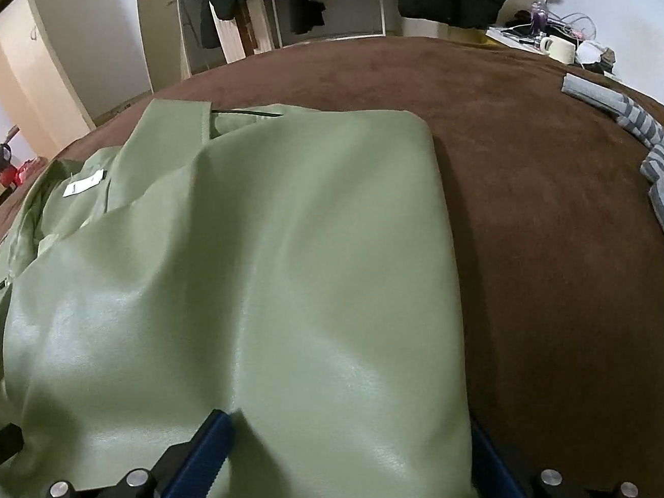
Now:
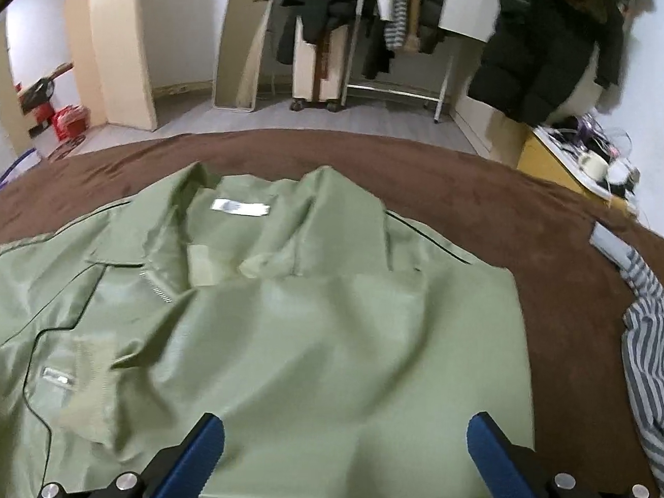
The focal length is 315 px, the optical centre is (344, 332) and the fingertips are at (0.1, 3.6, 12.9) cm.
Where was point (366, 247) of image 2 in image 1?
[181, 157]
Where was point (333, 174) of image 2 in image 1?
[159, 103]
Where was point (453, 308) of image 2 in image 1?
[281, 169]
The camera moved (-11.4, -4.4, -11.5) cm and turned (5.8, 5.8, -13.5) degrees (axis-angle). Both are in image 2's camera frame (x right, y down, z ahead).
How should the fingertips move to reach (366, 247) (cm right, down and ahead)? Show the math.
In image 1: (181, 157)
Lens distortion: too large to triangulate
Depth ≈ 28.0 cm
Right of the camera ≈ 2.0 cm
Down from the camera ≈ -7.7 cm
From the fingertips = (right, down, depth) − fingertips = (2.0, -7.7, 28.0) − (0.1, 3.6, 12.9) = (1.9, -11.3, 15.1) cm
Between the fingers? no
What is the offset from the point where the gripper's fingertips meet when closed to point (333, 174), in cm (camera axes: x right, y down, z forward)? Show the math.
In image 1: (159, 103)
Lens distortion: too large to triangulate
Depth ≈ 29.6 cm
Right of the camera ≈ -1.2 cm
Down from the camera ≈ -16.2 cm
From the fingertips = (right, down, depth) − fingertips = (-1.2, -16.2, 29.6) − (0.1, 3.6, 12.9) = (-1.3, -19.8, 16.7) cm
Between the fingers? no
